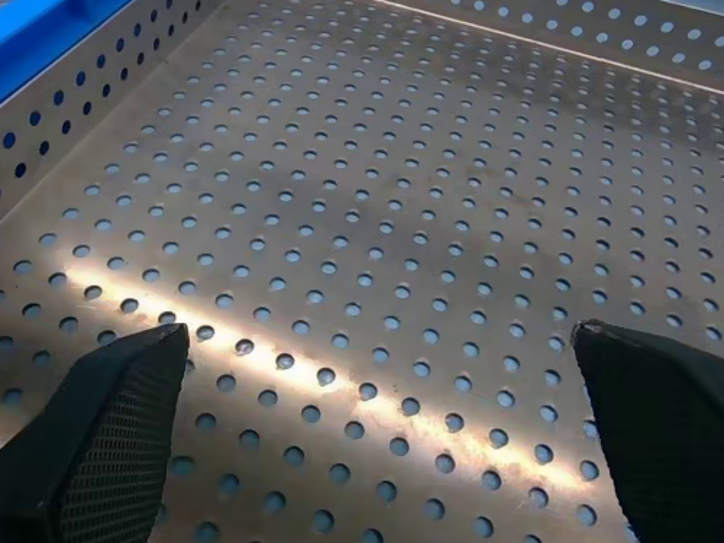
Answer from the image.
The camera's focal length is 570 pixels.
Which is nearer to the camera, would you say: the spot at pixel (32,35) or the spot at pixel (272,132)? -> The spot at pixel (32,35), I think.
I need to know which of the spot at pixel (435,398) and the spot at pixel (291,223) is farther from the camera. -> That would be the spot at pixel (291,223).
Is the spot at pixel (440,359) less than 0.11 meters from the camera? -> no
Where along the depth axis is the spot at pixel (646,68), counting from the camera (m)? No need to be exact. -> Approximately 0.38 meters.
